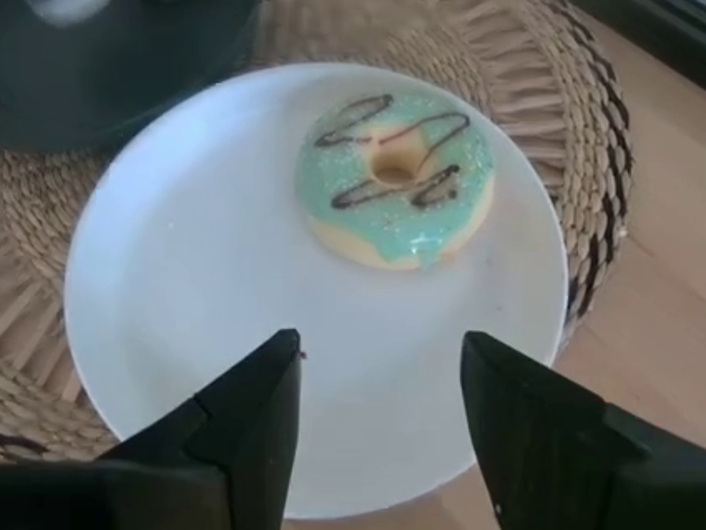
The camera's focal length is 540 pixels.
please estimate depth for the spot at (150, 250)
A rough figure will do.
23 cm
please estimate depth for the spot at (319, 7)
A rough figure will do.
31 cm
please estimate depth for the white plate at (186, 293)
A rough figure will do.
23 cm
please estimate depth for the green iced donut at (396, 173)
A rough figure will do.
23 cm
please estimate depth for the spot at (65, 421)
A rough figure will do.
21 cm
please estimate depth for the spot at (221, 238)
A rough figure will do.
24 cm
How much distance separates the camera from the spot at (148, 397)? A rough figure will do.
20 cm
